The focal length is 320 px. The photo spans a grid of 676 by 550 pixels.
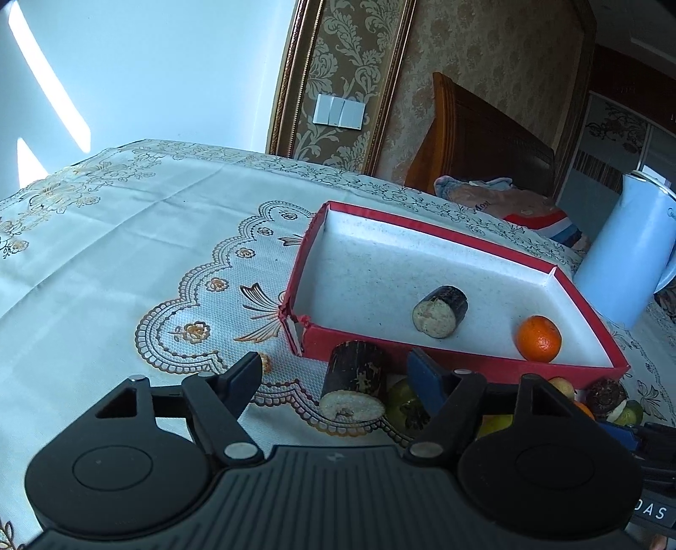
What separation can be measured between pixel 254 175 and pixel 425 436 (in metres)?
0.454

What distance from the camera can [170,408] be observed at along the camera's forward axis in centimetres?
8.6

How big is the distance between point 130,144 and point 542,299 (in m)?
0.773

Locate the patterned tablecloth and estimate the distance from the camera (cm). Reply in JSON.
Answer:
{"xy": [127, 254], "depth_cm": 22.9}

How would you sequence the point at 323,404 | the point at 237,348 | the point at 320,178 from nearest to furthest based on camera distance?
the point at 323,404, the point at 237,348, the point at 320,178

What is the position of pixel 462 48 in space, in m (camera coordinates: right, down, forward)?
(0.540, -0.977, 0.982)

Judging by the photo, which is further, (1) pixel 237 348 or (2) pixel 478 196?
(2) pixel 478 196

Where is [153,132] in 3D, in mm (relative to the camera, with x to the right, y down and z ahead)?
(-460, -379, 644)

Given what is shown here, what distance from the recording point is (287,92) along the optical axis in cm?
71.1

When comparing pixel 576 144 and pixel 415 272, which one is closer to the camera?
pixel 415 272

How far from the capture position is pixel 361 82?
81.4 cm

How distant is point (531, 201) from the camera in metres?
1.349

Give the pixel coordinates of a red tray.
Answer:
(444, 360)

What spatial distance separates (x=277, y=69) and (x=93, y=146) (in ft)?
1.675

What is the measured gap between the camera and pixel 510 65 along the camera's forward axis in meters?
1.189

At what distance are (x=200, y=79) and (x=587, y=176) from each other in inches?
143.90

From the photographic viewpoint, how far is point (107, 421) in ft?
0.192

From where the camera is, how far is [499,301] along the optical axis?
0.294m

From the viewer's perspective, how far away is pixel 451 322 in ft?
0.703
